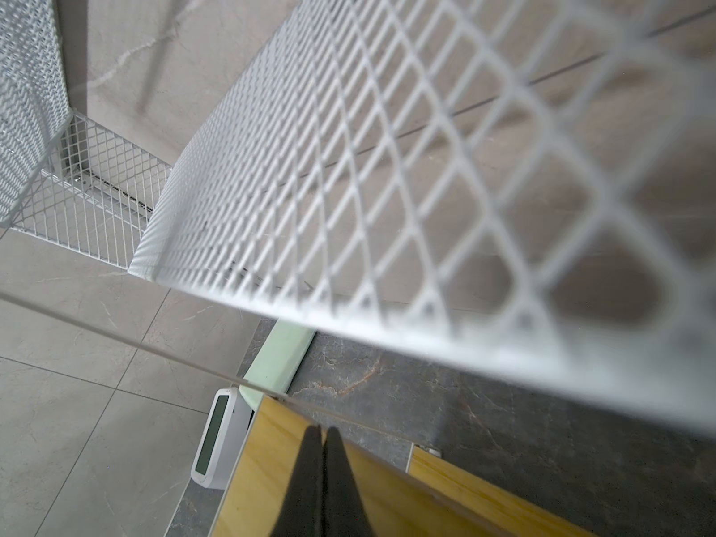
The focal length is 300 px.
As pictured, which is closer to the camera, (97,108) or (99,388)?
(97,108)

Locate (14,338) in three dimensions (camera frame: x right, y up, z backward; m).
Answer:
(-0.561, -0.107, -0.428)

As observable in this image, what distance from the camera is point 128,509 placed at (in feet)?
1.765

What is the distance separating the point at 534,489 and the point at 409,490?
21.0 cm

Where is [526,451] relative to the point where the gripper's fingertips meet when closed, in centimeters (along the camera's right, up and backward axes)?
(14.7, -9.0, -17.1)

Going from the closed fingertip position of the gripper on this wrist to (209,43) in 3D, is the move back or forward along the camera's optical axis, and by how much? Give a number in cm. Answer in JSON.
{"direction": "forward", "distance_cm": 6.8}

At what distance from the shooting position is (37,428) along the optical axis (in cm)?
44.7

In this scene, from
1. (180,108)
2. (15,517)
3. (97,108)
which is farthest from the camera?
(15,517)

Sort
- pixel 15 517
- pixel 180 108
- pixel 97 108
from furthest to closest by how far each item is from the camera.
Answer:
pixel 15 517 → pixel 97 108 → pixel 180 108

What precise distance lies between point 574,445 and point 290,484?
26.8 centimetres

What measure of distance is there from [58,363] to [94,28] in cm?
54.5

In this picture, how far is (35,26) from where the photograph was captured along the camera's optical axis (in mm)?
158

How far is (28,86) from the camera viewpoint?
0.639 ft

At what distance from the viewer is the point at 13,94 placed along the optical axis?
19.2 cm

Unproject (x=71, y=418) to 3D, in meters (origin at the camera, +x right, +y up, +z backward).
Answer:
(-0.509, -0.250, -0.477)

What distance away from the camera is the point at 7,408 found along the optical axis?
42.3cm

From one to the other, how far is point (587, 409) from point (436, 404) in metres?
0.121

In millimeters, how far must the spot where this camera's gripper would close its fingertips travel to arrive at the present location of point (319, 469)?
21

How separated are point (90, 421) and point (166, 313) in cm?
21.6

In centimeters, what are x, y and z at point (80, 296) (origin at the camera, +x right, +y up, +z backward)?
(-49.7, -4.6, -48.4)

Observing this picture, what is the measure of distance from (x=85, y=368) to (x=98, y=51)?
20.96 inches

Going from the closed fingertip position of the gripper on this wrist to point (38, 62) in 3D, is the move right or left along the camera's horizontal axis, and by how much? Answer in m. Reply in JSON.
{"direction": "left", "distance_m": 0.205}

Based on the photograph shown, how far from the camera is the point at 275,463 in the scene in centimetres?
14.0

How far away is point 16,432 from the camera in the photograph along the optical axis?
0.430 meters

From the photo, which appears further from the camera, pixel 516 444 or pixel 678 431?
pixel 516 444

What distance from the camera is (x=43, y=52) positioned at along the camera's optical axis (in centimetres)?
17.4
